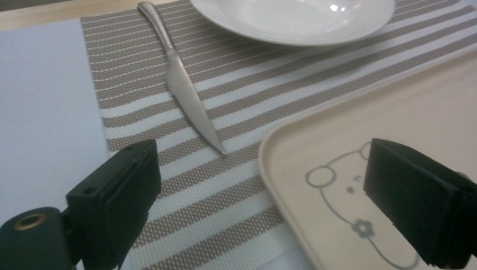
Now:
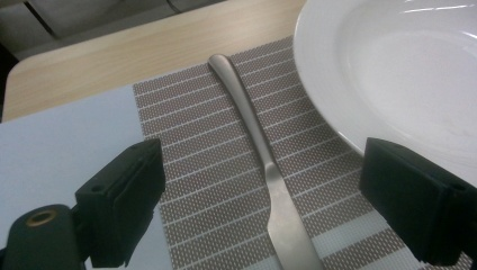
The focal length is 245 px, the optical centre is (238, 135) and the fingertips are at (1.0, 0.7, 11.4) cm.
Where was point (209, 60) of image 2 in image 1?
[139, 5]
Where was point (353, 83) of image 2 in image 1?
[231, 11]
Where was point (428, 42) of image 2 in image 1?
out of view
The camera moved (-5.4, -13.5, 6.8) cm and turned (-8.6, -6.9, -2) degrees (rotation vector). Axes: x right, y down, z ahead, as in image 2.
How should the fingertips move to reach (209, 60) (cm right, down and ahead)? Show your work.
Match in image 1: (139, 5)
Lens distortion: small
Corrected for the turn = (139, 5) rotated by (8.6, 6.9, 2) degrees = (170, -43)
Shift in y = -43 - 60 = -103 px
Pixels from centre = -43 - 135 = -178 px
Depth = (focal length · move down - pixels from centre · move ahead) / shift = (245 · (-13.5) - (-178) · 6.8) / (-103) = (-3307.5 - (-1210.4)) / (-103) = -2097.1 / (-103) = 20.4 cm
Right of the camera = (x - centre x) · depth / focal length = (209 - 238) · 20.4 / 245 = -2.4 cm
Down from the camera = (y - centre y) · depth / focal length = (60 - 135) · 20.4 / 245 = -6.2 cm
Offset = (right, down, depth) - fingertips = (-2.4, -6.2, 20.4) - (1.0, 0.7, 11.4) = (-3.4, -6.9, 9.0) cm
Between the fingers? no
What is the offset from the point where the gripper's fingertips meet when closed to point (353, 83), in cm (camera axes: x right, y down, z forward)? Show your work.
Match in image 1: (231, 11)
Lens distortion: small
Corrected for the turn = (231, 11) rotated by (8.6, 6.9, 2) degrees = (267, -40)
Shift in y = -40 - 83 = -123 px
Pixels from centre = -40 - 135 = -175 px
Depth = (focal length · move down - pixels from centre · move ahead) / shift = (245 · (-13.5) - (-175) · 6.8) / (-123) = (-3307.5 - (-1190)) / (-123) = -2117.5 / (-123) = 17.2 cm
Right of the camera = (x - centre x) · depth / focal length = (353 - 238) · 17.2 / 245 = 8.1 cm
Down from the camera = (y - centre y) · depth / focal length = (83 - 135) · 17.2 / 245 = -3.7 cm
Offset = (right, down, depth) - fingertips = (8.1, -3.7, 17.2) - (1.0, 0.7, 11.4) = (7.1, -4.4, 5.8) cm
Between the fingers? no
